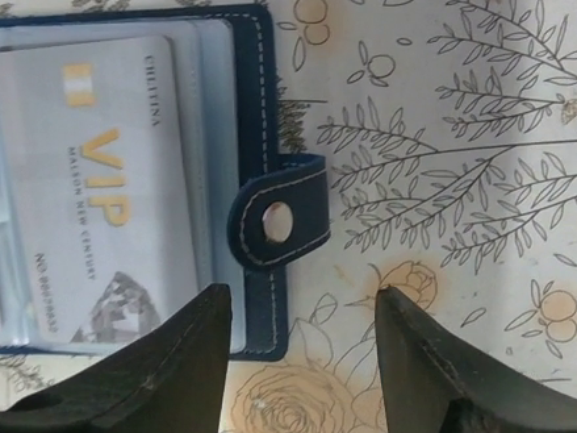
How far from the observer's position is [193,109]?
159mm

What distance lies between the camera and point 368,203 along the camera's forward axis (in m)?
0.164

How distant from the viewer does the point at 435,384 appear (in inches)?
3.22

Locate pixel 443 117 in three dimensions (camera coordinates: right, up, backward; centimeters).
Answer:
(4.3, 2.7, -15.6)

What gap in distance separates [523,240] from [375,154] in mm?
49

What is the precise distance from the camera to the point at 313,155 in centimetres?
16.2

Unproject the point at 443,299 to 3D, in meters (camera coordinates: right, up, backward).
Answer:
(0.046, -0.025, -0.167)

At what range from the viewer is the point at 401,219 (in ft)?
0.536

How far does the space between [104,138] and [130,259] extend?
3.5cm

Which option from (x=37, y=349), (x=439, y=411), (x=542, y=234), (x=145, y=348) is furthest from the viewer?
(x=37, y=349)

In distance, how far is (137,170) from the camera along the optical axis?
6.31 inches

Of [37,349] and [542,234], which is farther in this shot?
[37,349]

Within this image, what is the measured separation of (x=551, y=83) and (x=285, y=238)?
0.272 ft

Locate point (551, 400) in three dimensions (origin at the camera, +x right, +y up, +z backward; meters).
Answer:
(0.036, -0.025, -0.075)

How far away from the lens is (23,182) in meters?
0.166

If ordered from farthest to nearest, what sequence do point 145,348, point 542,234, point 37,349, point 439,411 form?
point 37,349 > point 542,234 > point 145,348 > point 439,411

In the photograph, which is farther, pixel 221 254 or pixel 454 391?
pixel 221 254

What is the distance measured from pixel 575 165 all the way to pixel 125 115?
0.124 meters

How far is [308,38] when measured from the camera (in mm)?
156

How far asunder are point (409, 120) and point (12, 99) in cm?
11.2

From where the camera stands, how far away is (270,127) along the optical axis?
0.161 m

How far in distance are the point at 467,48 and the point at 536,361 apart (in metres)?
0.094

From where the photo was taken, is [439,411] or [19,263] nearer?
[439,411]
